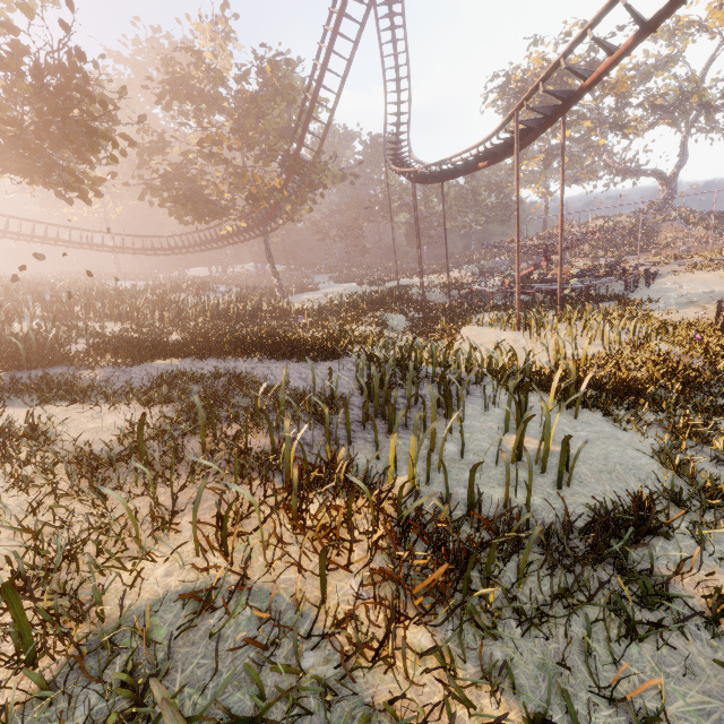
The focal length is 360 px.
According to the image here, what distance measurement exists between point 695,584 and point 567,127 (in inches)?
2334

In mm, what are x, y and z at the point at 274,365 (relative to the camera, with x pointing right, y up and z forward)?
(-2692, -122, 11117)

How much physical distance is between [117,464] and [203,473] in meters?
1.75

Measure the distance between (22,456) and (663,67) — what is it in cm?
6773

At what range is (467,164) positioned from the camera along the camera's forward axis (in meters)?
22.0

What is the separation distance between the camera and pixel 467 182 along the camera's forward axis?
257 ft

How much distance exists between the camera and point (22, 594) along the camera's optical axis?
304cm

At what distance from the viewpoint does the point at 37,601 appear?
3.06 metres

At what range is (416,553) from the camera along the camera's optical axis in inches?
143

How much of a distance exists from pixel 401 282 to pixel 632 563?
1652 inches

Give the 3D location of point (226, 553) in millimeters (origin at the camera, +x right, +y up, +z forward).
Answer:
(-1341, -1901, 3590)

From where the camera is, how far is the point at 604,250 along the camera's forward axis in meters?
47.1

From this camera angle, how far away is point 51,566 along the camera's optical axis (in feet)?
11.5

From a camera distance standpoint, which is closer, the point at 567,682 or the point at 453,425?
the point at 567,682

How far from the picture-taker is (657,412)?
271 inches

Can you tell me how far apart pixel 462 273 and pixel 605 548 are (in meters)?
43.3

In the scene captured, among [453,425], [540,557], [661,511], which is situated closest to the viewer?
[540,557]

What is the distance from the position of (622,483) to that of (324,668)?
4.38 metres

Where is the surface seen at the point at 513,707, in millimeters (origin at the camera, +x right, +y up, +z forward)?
(978, -2238, 2344)

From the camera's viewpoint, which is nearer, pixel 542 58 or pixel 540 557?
pixel 540 557

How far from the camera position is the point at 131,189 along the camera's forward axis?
49.7m

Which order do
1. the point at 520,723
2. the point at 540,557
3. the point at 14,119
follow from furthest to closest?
the point at 14,119, the point at 540,557, the point at 520,723

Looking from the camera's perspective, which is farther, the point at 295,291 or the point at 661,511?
the point at 295,291
